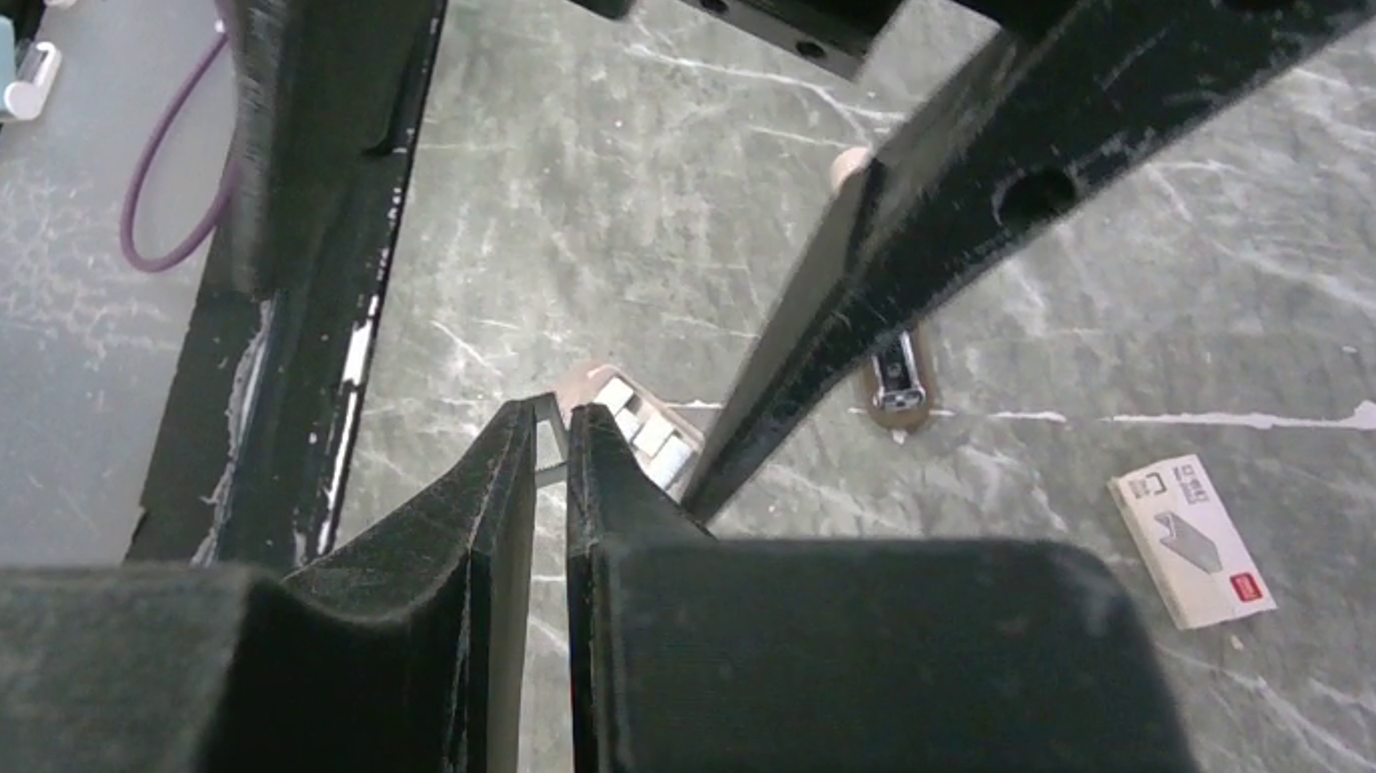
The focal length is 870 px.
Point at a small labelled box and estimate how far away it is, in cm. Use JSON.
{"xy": [1202, 569], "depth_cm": 29.0}
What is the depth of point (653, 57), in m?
0.46
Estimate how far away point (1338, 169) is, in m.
0.34
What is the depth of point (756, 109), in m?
0.43
